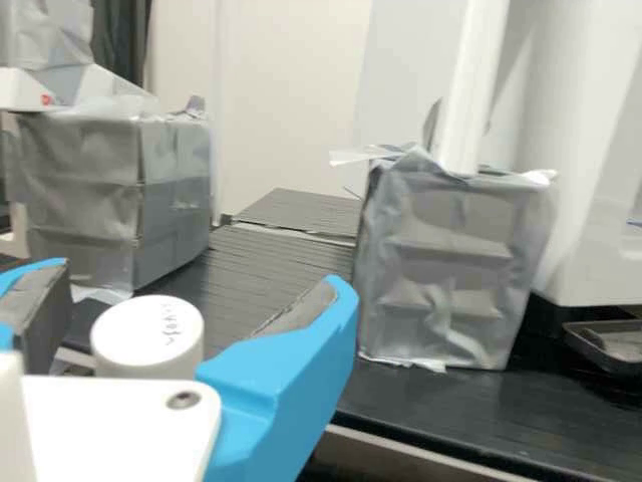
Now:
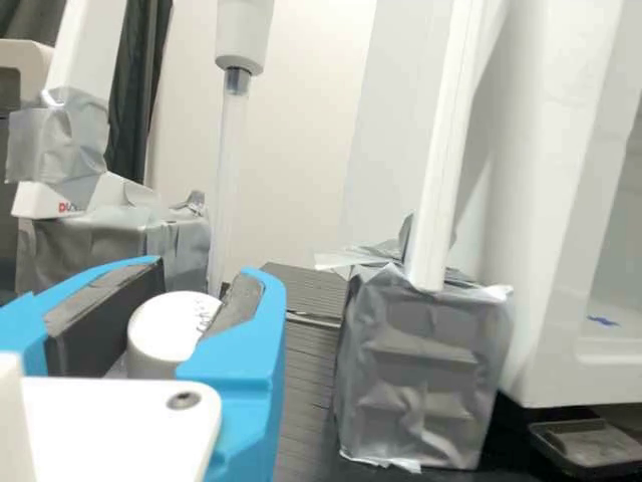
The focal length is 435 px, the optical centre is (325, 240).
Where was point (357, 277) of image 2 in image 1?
[377, 169]
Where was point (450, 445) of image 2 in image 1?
[477, 345]
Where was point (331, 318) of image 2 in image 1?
[346, 237]
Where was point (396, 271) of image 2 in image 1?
[424, 154]
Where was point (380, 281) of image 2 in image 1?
[405, 166]
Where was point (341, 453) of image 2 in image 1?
[361, 354]
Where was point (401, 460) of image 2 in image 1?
[424, 360]
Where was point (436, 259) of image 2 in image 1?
[471, 139]
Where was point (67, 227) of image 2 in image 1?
[53, 121]
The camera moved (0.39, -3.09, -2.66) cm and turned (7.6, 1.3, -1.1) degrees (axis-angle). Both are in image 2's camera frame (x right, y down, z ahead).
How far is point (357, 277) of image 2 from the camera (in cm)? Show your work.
Match in image 1: (377, 169)
Lens distortion: small
Without the rotation = (377, 169) rotated by (-7.6, -1.3, 1.1) degrees = (367, 228)
Shift in y = 228 − 277 = -49 px
Pixels from centre = 228 − 240 = -12 px
Depth = (focal length × move down − pixels from centre × move ahead) ÷ shift = (435 × (-3.09) − (-12) × (-2.66)) ÷ (-49) = (-1344.15 − 31.92) ÷ (-49) = -1376.07 ÷ (-49) = 28.1 cm
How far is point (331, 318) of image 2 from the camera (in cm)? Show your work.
Match in image 1: (346, 237)
Lens distortion: small
Without the rotation = (346, 237) rotated by (-7.6, -1.3, 1.1) degrees = (336, 295)
Shift in y = 295 − 318 = -23 px
Pixels from centre = 295 − 240 = 55 px
Depth = (focal length × move down − pixels from centre × move ahead) ÷ shift = (435 × (-3.09) − 55 × (-2.66)) ÷ (-23) = (-1344.15 − (-146.3)) ÷ (-23) = -1197.85 ÷ (-23) = 52.1 cm
